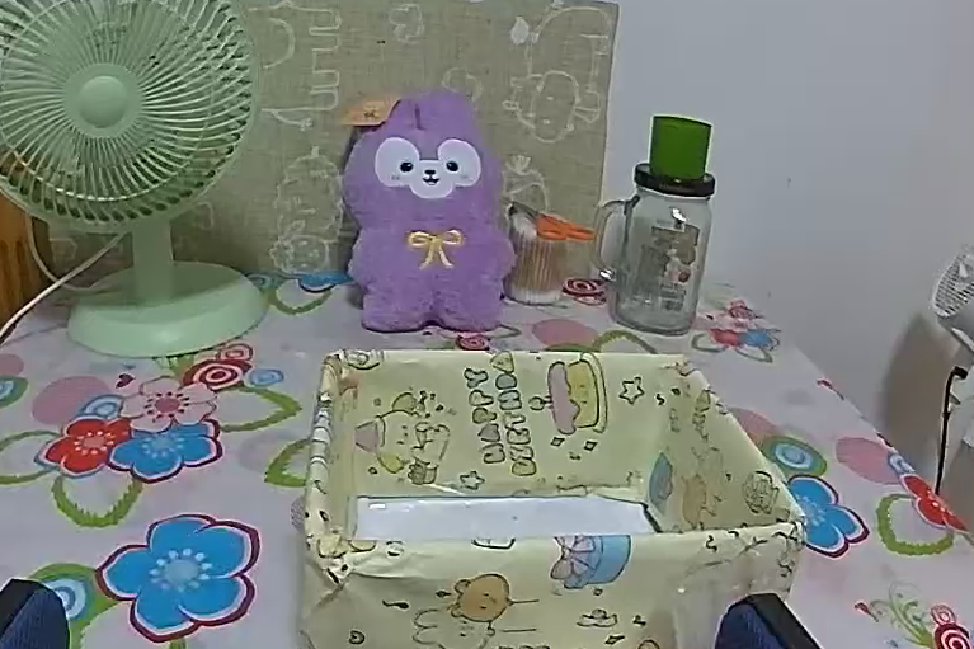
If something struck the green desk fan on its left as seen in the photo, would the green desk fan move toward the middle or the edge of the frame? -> The middle.
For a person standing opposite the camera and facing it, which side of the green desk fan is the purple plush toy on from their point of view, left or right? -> Left.
